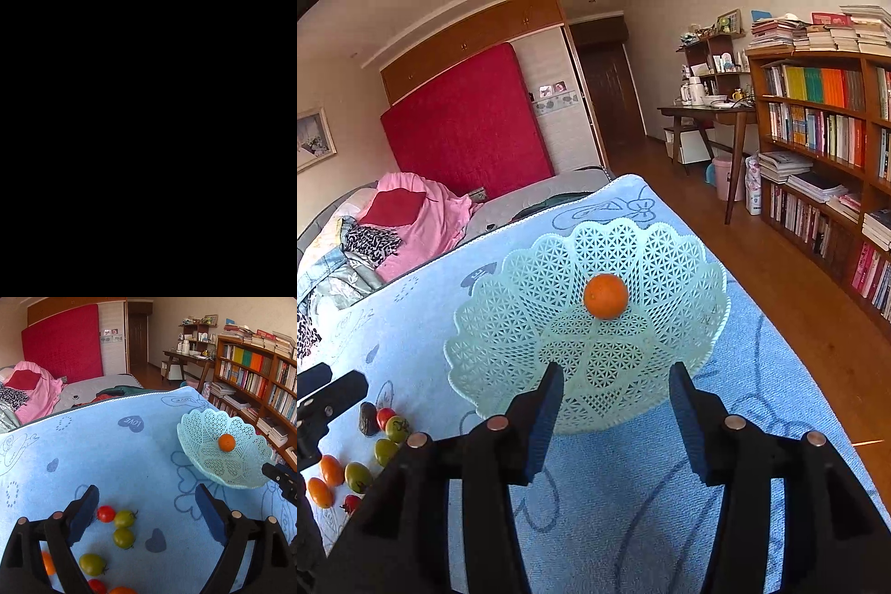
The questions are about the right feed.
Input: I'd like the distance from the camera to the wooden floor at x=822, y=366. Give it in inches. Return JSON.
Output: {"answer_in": 29.8}
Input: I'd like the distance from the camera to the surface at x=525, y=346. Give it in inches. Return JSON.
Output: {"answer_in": 9.7}
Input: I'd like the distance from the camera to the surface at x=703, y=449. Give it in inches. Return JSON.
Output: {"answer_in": 2.6}
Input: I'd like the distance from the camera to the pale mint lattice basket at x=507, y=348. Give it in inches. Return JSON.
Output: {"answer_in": 9.3}
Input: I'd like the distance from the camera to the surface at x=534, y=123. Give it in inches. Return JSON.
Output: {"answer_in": 98.8}
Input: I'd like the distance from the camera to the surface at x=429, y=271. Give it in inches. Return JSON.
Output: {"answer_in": 18.9}
